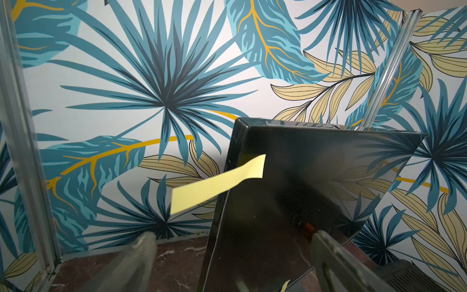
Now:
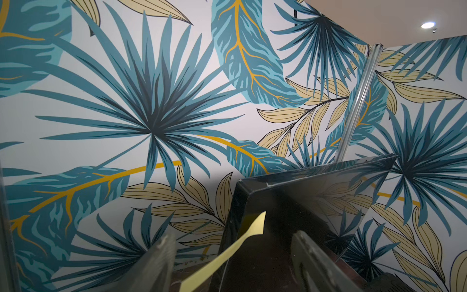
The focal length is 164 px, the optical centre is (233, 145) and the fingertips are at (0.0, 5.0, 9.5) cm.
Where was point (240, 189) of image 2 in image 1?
[239, 126]
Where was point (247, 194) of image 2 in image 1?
[245, 127]
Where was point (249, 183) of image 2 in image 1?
[247, 119]
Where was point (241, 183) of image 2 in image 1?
[239, 118]
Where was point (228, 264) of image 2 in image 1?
[226, 211]
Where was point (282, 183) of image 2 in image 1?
[286, 126]
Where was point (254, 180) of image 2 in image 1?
[253, 118]
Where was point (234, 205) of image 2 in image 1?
[232, 143]
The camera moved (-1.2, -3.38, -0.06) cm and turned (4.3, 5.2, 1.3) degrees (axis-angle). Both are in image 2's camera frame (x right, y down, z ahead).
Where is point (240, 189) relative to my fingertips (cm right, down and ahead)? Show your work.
In image 1: (239, 126)
Lens distortion: small, but non-square pixels can throw off triangulation
Depth by eye ≈ 11.6 cm
Right of the camera ≈ 0.5 cm
Down from the camera ≈ 2.9 cm
From the fingertips = (right, down, depth) - fingertips = (0.5, 2.9, 11.6) - (0.0, 5.0, 9.5) = (0.5, -2.1, 2.1) cm
If I closed now, would that point be between the fingertips? no
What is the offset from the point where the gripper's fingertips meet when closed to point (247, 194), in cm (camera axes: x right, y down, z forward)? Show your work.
In image 1: (245, 127)
Lens distortion: small, but non-square pixels can throw off triangulation
Depth by eye ≈ 11.1 cm
Right of the camera ≈ 1.0 cm
Down from the camera ≈ 3.1 cm
From the fingertips = (right, down, depth) - fingertips = (1.0, 3.1, 11.1) - (0.0, 5.0, 9.5) = (1.0, -1.9, 1.6) cm
If I closed now, would that point be between the fingertips? no
